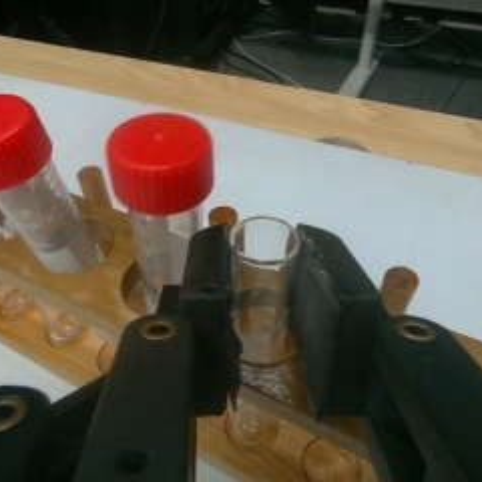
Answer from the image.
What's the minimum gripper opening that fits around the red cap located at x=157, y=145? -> 19 millimeters
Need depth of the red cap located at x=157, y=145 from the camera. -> 81 millimeters
